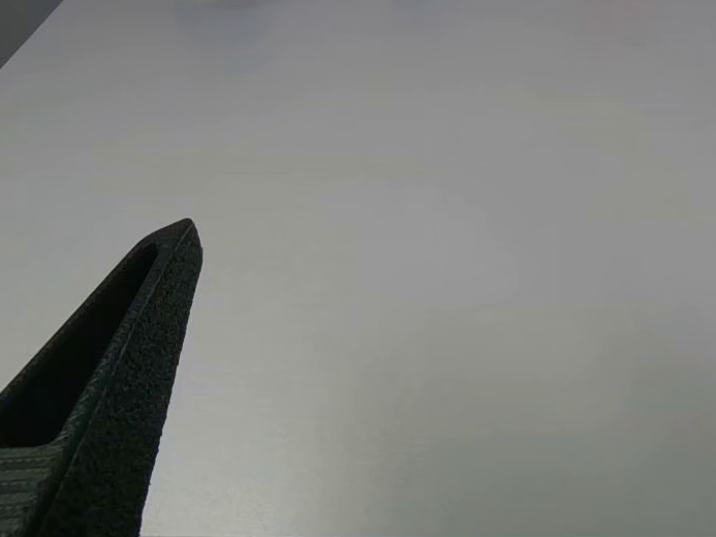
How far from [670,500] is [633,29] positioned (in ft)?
1.083

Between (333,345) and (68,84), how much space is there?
0.281 meters

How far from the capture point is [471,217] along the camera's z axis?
0.319 m

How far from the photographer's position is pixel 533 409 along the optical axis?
242 mm

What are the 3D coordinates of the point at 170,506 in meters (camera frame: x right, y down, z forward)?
(-0.062, 0.080, 0.231)

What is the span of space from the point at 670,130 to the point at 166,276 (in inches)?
12.82

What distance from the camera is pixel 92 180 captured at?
0.367 metres

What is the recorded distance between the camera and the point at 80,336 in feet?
0.307

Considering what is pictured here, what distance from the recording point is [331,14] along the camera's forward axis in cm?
47.1

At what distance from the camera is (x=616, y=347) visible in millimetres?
258

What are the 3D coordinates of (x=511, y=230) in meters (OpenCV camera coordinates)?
(0.073, -0.018, 0.310)

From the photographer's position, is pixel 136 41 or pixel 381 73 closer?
pixel 381 73

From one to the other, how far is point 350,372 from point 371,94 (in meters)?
0.198

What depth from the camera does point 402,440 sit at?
23.9 cm

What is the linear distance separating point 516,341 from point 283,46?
276 millimetres

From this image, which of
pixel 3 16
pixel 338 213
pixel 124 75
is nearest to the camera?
pixel 338 213

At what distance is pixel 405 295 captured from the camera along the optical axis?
0.288 meters

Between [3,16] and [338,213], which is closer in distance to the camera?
[338,213]

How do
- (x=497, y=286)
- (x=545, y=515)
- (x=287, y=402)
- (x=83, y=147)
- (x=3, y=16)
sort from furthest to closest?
1. (x=3, y=16)
2. (x=83, y=147)
3. (x=497, y=286)
4. (x=287, y=402)
5. (x=545, y=515)

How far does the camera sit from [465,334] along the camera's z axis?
10.65 inches

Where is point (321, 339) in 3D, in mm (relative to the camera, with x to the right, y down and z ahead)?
(-14, 29, 275)

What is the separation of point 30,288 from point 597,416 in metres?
0.250

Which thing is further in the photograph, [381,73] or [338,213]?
[381,73]
